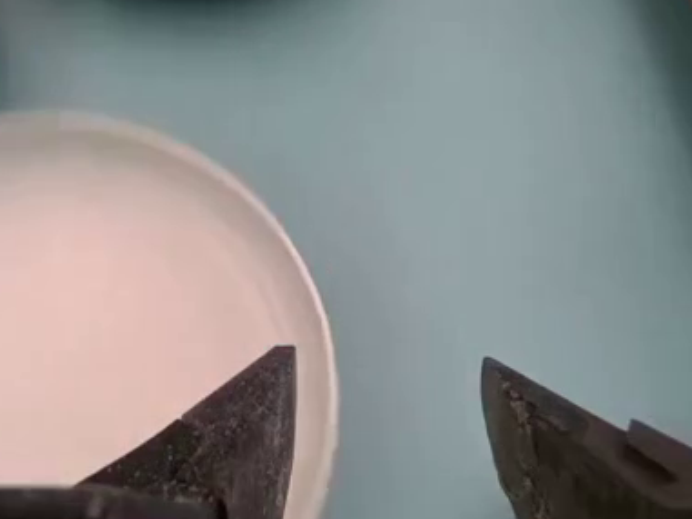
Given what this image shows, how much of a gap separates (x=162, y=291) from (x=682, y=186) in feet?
0.77

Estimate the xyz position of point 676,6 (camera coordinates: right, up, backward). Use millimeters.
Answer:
(172, 132, -315)

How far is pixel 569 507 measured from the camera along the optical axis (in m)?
0.07

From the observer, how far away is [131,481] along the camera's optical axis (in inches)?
2.32

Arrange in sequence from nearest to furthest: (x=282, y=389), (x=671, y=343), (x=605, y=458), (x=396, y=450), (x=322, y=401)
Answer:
(x=605, y=458)
(x=282, y=389)
(x=322, y=401)
(x=396, y=450)
(x=671, y=343)

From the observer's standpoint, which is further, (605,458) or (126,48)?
(126,48)

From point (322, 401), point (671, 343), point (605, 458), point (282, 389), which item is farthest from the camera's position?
point (671, 343)

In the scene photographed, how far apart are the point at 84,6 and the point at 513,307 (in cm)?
22.8

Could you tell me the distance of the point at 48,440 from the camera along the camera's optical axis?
0.19m

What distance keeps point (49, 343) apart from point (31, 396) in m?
0.02

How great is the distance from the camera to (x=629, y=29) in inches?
12.02

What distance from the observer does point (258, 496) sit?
0.247ft

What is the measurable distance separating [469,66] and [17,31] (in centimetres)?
20.3

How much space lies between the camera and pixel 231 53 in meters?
0.26

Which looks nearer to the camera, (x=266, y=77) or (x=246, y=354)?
(x=246, y=354)

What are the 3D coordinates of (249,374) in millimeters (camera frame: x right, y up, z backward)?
(-15, -18, -92)

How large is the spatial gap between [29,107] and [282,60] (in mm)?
109

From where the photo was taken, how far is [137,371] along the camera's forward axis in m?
0.21

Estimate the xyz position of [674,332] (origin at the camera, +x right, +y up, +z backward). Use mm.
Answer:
(138, -31, -252)

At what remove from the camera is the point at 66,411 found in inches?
7.81

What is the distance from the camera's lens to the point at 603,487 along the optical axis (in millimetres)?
67

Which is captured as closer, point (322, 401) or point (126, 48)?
point (322, 401)

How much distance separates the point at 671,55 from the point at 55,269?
0.30 metres
